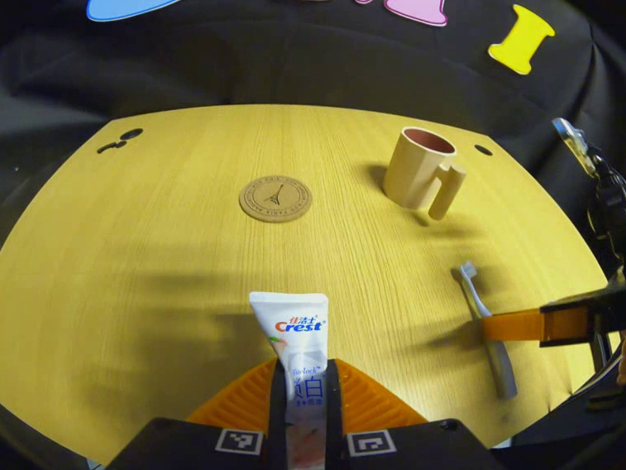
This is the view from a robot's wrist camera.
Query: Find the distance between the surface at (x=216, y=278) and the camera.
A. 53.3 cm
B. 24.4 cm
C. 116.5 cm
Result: B
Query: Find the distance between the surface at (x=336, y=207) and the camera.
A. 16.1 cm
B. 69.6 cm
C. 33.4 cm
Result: C
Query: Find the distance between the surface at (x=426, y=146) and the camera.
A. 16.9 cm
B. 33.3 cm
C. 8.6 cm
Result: B
